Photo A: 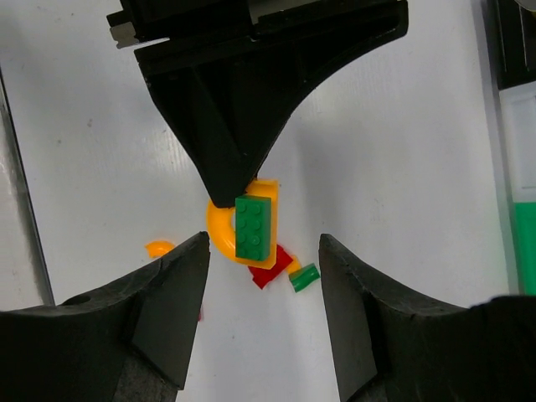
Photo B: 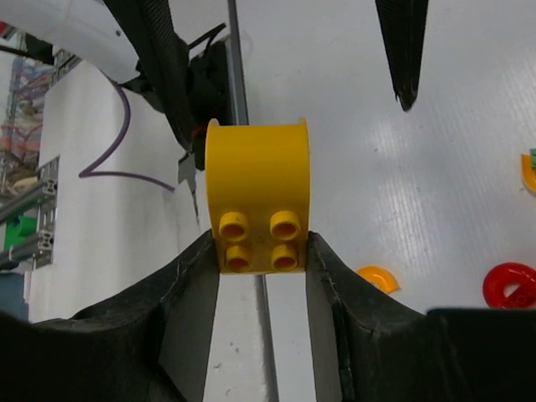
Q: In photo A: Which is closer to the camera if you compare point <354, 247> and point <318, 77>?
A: Point <318, 77> sits closer.
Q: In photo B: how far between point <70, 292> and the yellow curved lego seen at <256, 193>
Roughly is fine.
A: Somewhere around 73 cm.
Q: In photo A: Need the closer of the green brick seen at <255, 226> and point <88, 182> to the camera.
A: That's the green brick seen at <255, 226>.
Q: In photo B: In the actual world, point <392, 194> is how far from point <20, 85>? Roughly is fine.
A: ~246 cm
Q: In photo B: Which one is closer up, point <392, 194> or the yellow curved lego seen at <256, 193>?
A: Going with the yellow curved lego seen at <256, 193>.
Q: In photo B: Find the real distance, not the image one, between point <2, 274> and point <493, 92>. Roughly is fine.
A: Estimated: 104 cm.
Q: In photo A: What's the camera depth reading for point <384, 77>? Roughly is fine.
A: 37 cm.
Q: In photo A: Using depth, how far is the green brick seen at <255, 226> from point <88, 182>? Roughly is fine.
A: Somewhere around 29 cm.
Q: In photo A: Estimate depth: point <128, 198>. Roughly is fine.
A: About 37 cm.
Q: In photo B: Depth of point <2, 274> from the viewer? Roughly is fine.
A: Depth: 92 cm.
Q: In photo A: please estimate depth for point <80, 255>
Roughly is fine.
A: That's 37 cm.
